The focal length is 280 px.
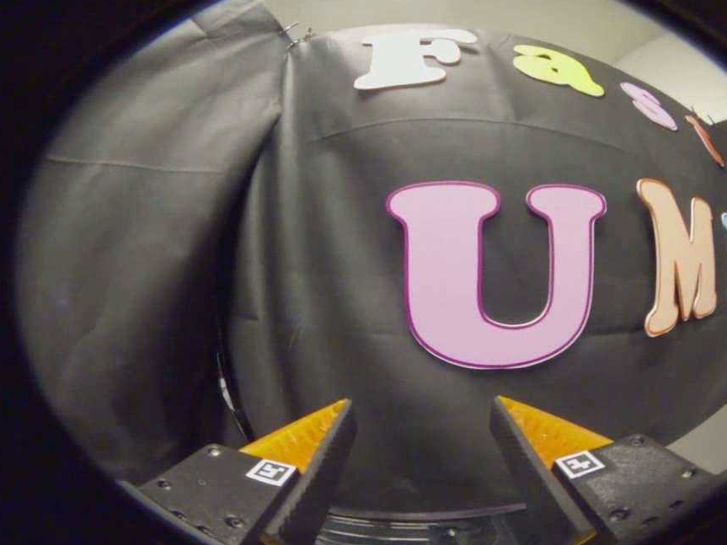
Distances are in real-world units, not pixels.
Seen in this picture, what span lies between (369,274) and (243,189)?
0.912 feet

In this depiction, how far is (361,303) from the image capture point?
368 millimetres

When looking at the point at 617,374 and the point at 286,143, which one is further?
the point at 286,143

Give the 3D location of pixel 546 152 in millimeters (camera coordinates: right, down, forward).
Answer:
(252, -211, 304)

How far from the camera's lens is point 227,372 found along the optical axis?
413 mm

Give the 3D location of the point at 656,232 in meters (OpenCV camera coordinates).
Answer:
(0.429, -0.085, 0.232)

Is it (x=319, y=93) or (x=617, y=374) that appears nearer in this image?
(x=617, y=374)

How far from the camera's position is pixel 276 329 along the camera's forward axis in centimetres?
39.7

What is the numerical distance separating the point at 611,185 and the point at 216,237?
61.5cm

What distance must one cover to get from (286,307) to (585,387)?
46.6cm

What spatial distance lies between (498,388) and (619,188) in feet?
1.325

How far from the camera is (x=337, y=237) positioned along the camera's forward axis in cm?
38.8

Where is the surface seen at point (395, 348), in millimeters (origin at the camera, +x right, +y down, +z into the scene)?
(40, 114, 350)

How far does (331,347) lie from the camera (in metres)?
0.373

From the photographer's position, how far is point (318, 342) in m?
0.379

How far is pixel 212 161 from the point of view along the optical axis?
0.354 m

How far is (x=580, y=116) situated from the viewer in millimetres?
288

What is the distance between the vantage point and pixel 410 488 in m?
0.316

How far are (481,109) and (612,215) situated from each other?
0.908ft

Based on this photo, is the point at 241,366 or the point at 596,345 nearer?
the point at 596,345

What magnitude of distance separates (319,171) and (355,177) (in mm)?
66
